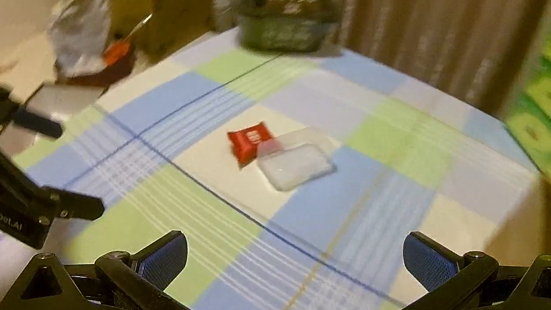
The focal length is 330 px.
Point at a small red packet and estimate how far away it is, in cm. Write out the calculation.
Location: (245, 141)
Edges: (232, 151), (268, 130)
Size in pixels = sqrt((268 - 232)**2 + (151 - 130)**2) = 42 px
True size ~ 5.2 cm
Depth = focal length * true size / size in pixels = 330 * 5.2 / 42 = 40.9 cm
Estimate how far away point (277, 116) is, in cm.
46.0
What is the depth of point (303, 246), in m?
0.314
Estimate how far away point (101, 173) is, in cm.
33.8
